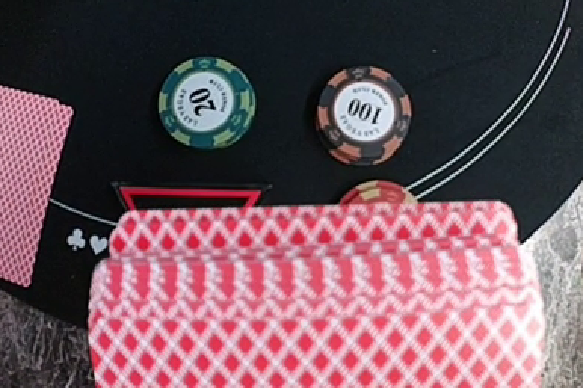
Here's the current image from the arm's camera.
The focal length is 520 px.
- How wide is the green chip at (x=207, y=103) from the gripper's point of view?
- 4 cm
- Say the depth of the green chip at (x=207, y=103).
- 22 cm
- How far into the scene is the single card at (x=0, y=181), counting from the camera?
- 22 cm
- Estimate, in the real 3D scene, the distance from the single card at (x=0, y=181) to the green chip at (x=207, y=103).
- 11 cm
